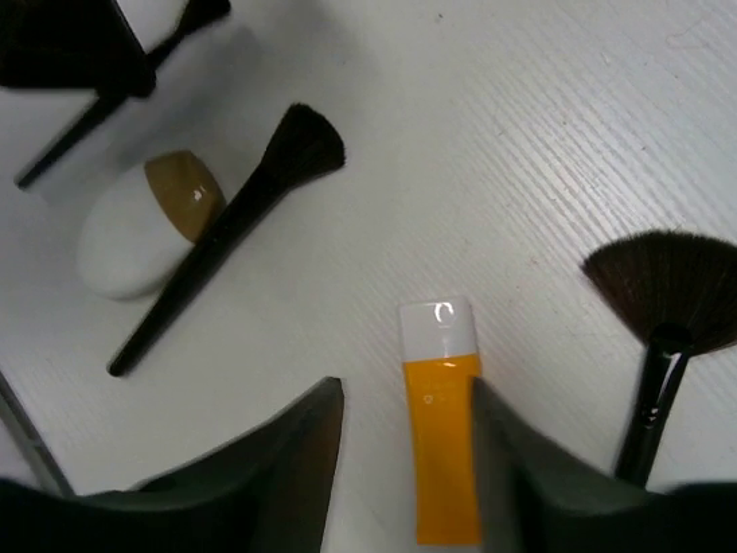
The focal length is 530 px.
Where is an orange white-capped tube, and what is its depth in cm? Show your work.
Pixel: (443, 443)
Edges: (437, 302), (454, 545)
Span in pixels = sqrt((454 - 437)**2 + (545 - 302)**2) = 244 px
Physical span ~ 11.4 cm
Depth = focal length * physical span / span in pixels = 530 * 11.4 / 244 = 24.8 cm
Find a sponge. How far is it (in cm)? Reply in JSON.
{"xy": [127, 242], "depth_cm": 28.2}
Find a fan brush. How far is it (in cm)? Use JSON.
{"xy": [689, 289], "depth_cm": 21.3}
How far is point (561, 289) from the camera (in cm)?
24.1
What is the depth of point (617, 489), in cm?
7.7
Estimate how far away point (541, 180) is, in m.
0.242
